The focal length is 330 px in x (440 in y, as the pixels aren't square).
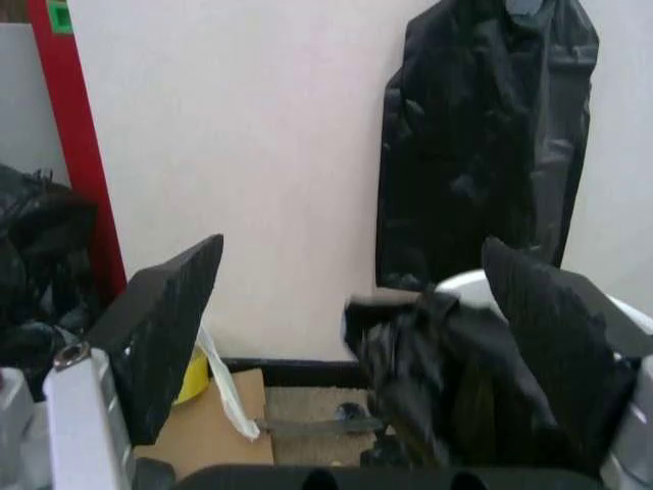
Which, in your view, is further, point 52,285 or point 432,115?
point 52,285

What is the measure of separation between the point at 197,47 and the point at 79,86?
0.327m

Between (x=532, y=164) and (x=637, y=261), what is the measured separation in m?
0.329

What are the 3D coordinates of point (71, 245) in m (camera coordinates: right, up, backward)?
(-0.520, 0.005, -0.660)

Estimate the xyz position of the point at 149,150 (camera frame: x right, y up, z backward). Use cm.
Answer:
(-28.3, 11.7, -51.9)

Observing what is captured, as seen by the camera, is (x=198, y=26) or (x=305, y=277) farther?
(x=305, y=277)

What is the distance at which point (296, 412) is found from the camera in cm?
63.7

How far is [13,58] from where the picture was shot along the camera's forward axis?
25.01 inches

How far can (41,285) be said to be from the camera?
1.993ft

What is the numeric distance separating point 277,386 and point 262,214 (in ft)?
0.924

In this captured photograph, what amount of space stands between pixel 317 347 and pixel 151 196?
1.196ft

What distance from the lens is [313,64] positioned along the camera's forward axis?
0.478 m

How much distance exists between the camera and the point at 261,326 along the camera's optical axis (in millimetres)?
633

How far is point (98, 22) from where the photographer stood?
45.8 cm

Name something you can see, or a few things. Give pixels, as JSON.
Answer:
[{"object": "garbage bag", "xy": [429, 369]}]

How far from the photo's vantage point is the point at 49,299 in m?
0.627

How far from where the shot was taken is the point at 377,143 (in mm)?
516

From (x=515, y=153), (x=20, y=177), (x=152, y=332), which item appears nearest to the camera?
(x=152, y=332)
